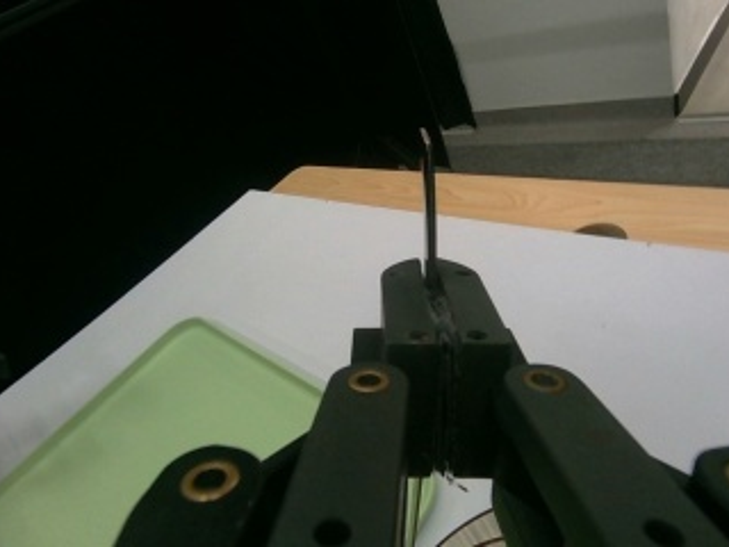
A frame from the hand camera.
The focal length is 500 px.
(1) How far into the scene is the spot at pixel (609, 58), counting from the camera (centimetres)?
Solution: Approximately 158.2 cm.
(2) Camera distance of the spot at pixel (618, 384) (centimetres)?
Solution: Approximately 29.8 cm.
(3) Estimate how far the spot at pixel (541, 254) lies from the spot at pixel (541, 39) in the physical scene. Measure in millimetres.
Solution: Approximately 1560 mm.
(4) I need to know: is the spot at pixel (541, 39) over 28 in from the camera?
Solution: Yes.
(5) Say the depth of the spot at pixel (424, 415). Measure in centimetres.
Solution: Approximately 8.1 cm.
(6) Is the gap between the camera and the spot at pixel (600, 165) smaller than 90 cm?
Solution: No.
